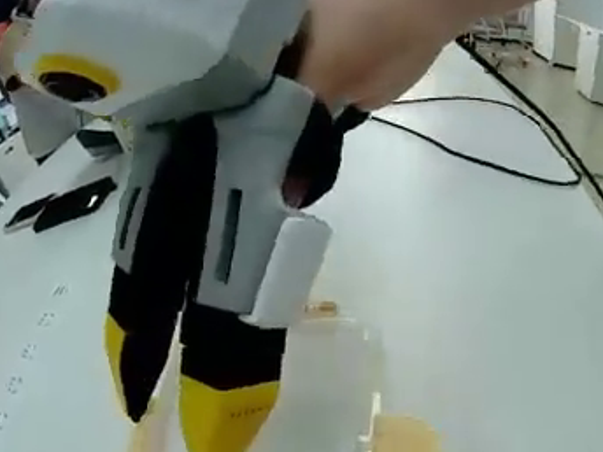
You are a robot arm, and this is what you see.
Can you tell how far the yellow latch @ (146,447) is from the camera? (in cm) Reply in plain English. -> Around 20.5 centimeters.
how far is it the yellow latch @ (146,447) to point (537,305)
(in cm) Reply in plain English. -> Roughly 30.4 centimeters in a straight line.
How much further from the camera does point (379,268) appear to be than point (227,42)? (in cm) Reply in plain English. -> About 21.7 centimeters.
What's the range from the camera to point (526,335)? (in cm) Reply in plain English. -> The camera is 21.6 centimeters from point (526,335).
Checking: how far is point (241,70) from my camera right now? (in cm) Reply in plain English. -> Roughly 8.4 centimeters from the viewpoint.
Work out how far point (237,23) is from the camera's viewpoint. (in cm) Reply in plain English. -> It's roughly 7.7 centimeters from the lens.
